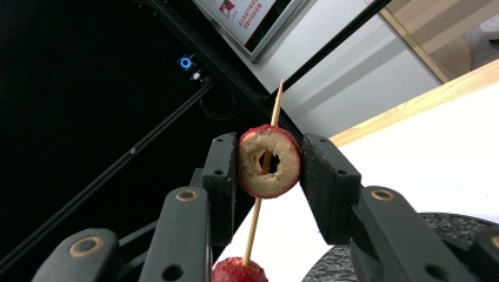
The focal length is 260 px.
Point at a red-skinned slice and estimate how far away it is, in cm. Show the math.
Pixel: (265, 138)
Opposite edges: (268, 125), (268, 197)
Apparent span = 197 - 125 = 72 px
Actual span ≈ 3.0 cm
Depth = focal length × actual span / apparent span = 260 × 3.0 / 72 = 10.8 cm
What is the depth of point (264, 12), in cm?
152.6
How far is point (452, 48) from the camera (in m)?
1.495
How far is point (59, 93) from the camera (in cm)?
114.7
